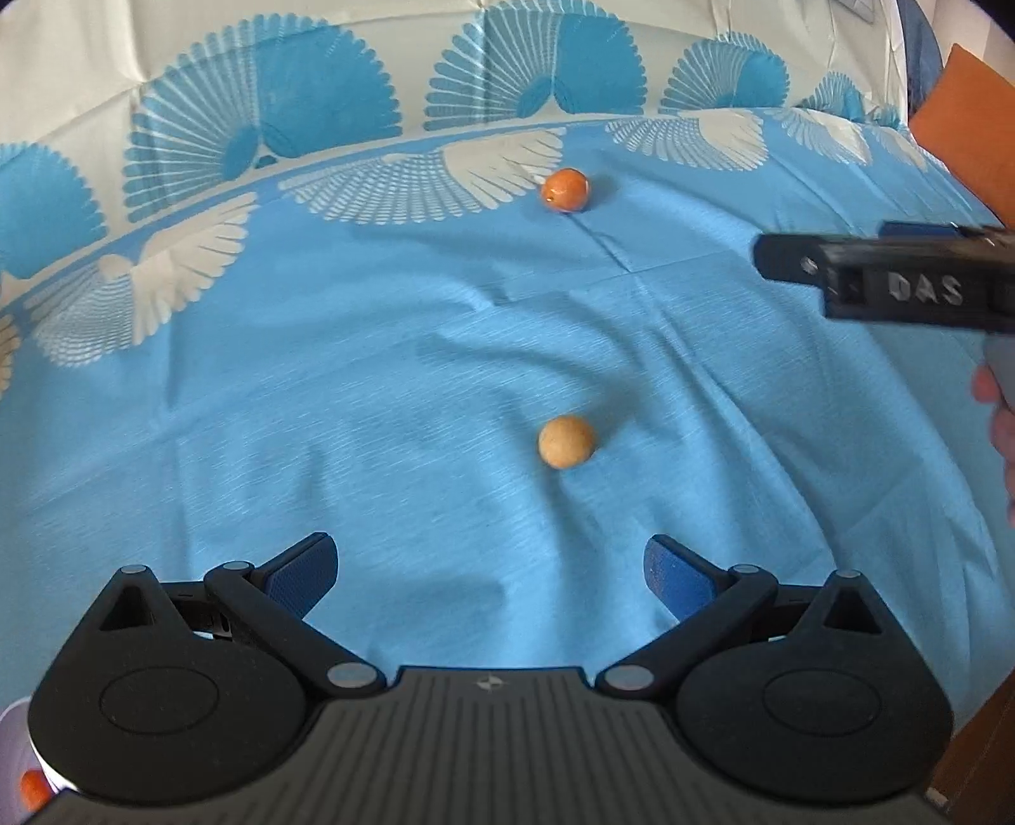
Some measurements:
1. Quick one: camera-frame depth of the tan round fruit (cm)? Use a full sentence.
Along the camera's viewing axis, the tan round fruit is 22.0 cm out.
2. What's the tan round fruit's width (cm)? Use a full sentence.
The tan round fruit is roughly 2.9 cm across.
